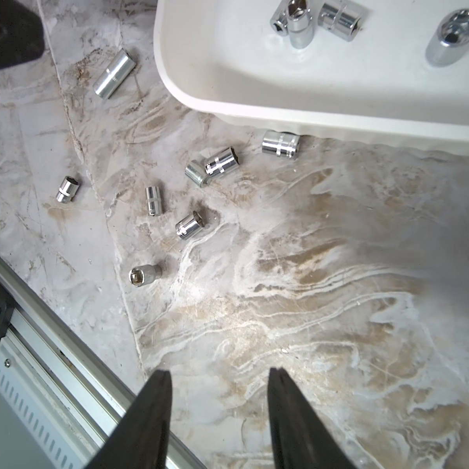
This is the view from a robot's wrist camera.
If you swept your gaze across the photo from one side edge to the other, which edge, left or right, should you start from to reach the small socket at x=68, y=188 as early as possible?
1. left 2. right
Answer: 1
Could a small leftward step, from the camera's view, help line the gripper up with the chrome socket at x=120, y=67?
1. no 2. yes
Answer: 2
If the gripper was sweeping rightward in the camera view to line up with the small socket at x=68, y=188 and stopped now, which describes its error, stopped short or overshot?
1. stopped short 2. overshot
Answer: 2
